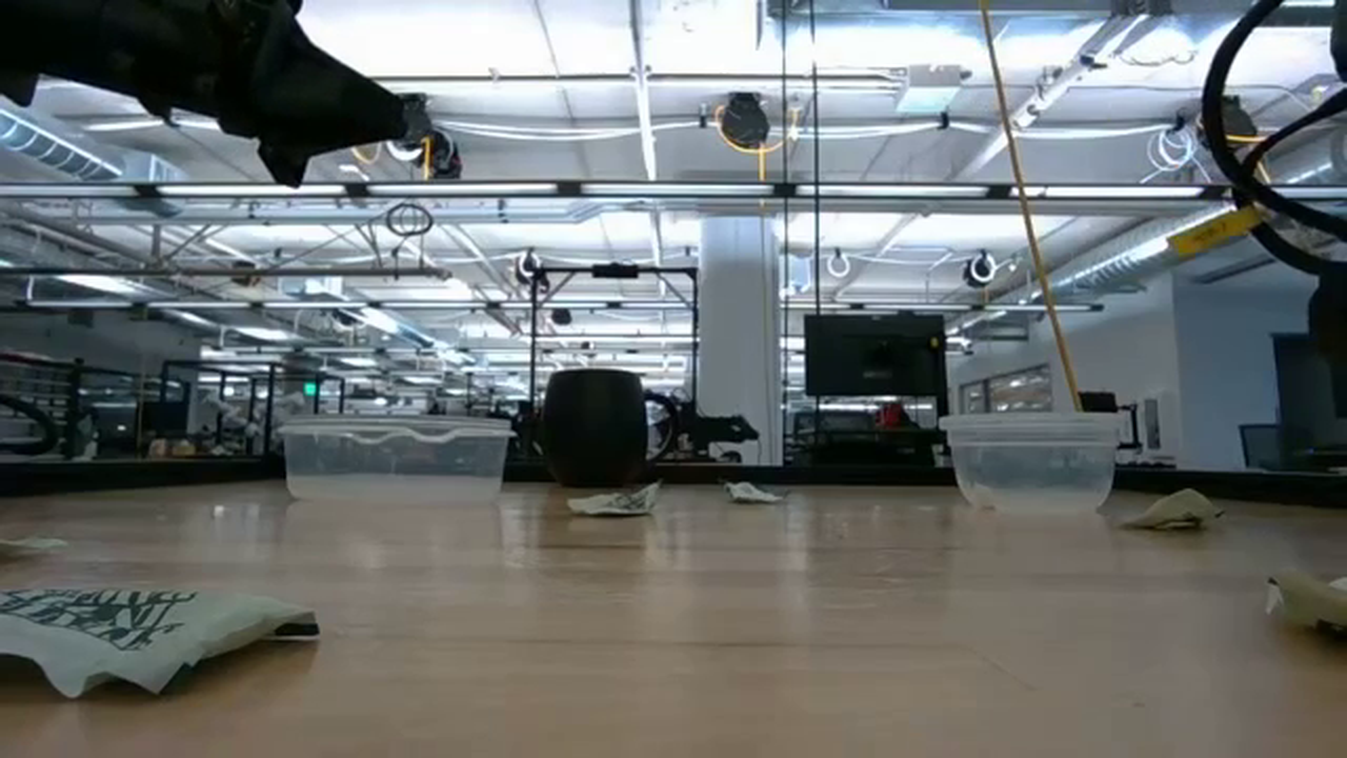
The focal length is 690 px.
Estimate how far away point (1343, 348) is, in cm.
28.4
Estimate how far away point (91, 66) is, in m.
0.379
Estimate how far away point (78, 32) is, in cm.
36.9
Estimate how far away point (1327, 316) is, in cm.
28.3
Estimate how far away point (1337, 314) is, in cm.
27.7
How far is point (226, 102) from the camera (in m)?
0.399
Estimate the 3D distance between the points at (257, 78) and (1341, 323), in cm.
51.8
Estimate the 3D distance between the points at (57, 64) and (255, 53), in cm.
11.9
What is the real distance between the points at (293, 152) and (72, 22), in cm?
11.6
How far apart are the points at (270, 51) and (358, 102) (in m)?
0.048
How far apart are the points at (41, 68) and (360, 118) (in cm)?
16.6
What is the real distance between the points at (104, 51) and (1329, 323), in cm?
60.8
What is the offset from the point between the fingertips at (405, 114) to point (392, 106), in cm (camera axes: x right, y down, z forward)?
-0.1, 0.2, -1.7
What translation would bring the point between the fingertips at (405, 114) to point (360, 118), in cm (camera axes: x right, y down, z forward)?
-3.0, 0.0, 0.7
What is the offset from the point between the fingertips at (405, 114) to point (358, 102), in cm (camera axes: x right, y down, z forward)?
-1.7, 0.3, -2.6
